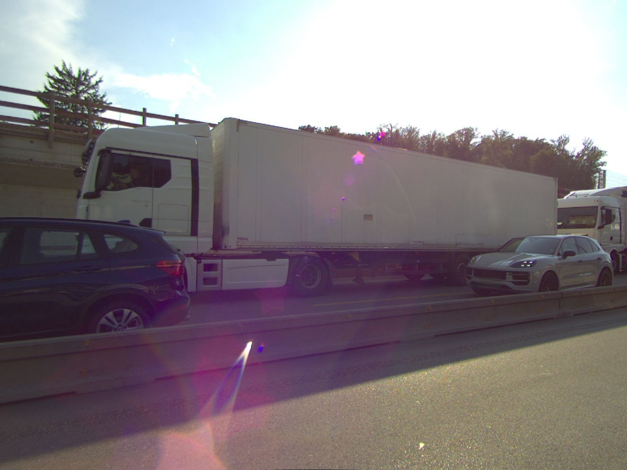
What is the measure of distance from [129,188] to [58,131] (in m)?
7.13

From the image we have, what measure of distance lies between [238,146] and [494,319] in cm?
621

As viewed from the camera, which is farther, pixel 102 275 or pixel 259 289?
pixel 259 289

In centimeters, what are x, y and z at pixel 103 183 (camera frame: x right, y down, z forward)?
(-397, -94, 733)

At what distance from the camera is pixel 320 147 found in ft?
32.3

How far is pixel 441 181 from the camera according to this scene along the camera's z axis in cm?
1214

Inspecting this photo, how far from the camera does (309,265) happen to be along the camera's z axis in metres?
9.86

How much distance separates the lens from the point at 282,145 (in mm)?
9272

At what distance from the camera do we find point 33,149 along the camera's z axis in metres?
12.3

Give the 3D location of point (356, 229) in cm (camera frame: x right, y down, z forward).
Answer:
(118, -15, 1042)

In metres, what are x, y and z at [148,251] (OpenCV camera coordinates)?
(-2.08, 0.20, 4.88)

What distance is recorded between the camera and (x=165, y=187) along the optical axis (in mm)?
7986

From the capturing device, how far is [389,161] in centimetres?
1099

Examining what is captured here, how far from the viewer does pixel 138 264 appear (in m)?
4.72

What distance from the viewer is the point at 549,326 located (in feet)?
21.7

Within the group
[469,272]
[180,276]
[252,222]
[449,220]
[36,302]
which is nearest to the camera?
[36,302]

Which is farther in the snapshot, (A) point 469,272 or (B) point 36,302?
(A) point 469,272

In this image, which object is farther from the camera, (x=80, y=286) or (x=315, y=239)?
(x=315, y=239)

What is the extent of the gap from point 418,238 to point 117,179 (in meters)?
8.11

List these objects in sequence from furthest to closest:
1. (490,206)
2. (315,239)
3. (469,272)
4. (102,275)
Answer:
(490,206)
(469,272)
(315,239)
(102,275)

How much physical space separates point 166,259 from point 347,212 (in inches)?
239

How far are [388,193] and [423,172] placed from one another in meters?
1.54

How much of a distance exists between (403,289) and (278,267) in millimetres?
3842
